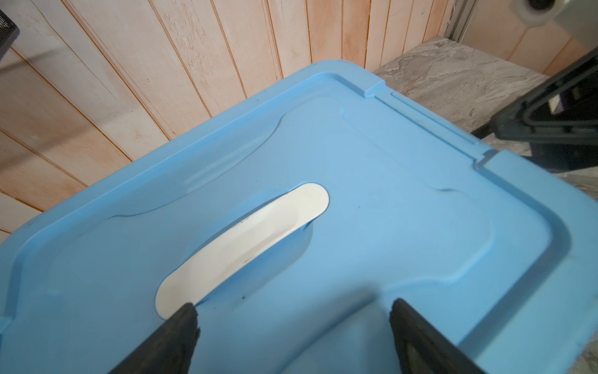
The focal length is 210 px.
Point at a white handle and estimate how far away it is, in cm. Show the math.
Position in the image: (229, 252)
Edge pixels: (226, 230), (249, 261)
Apparent span = √((249 - 226)² + (261 - 230)²) = 39 px
Physical span ≈ 2.4 cm
Distance = focal length · physical span / apparent span = 210 · 2.4 / 39 = 12.9 cm
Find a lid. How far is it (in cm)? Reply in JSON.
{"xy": [443, 221], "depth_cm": 11.7}
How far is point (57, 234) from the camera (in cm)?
15.3
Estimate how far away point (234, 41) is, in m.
0.31
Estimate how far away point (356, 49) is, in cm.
43.4
